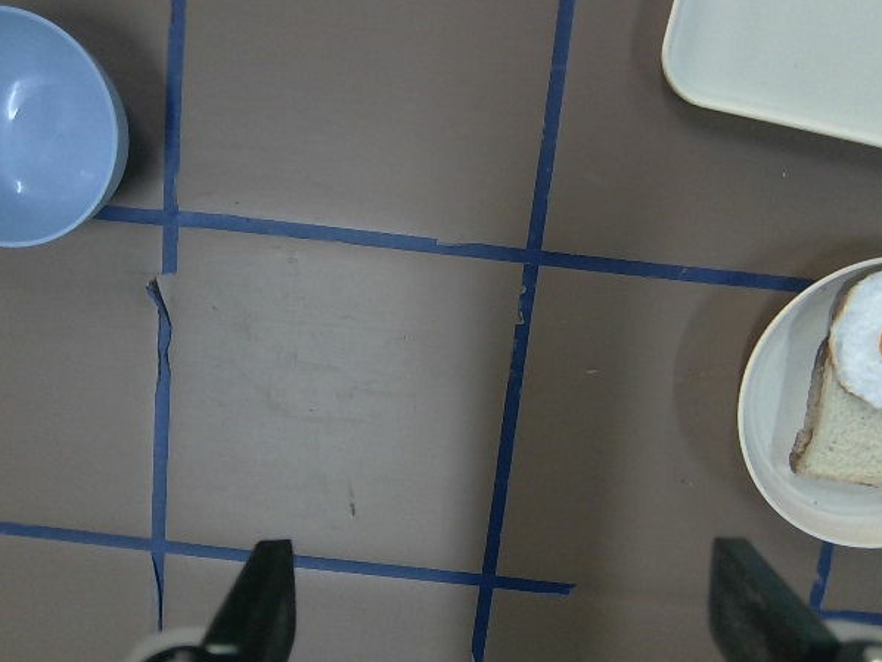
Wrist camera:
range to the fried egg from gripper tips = 37.7 centimetres
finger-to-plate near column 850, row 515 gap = 42.4 centimetres
